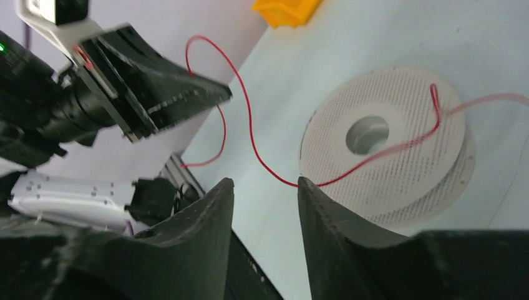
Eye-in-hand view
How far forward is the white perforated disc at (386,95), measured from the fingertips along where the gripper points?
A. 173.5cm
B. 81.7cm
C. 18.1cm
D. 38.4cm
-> C.
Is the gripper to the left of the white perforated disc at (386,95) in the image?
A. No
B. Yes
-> B.
